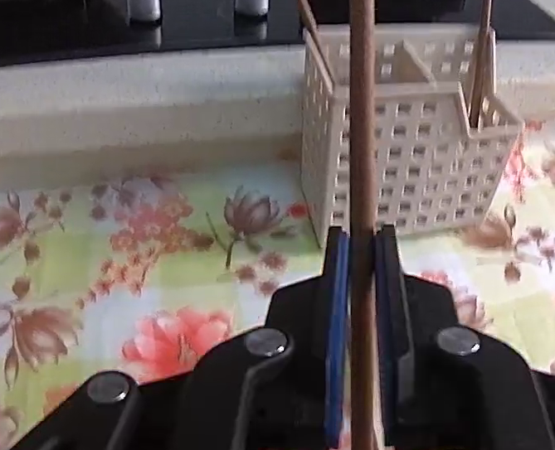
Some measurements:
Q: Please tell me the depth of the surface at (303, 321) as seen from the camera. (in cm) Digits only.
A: 9.3
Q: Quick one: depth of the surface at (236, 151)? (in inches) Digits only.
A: 16.5
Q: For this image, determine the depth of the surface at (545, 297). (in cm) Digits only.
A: 35.2
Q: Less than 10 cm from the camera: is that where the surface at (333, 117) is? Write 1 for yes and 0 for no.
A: 0
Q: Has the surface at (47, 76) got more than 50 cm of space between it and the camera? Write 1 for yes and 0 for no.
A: 0
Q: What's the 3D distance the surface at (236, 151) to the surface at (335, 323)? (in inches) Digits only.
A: 13.3
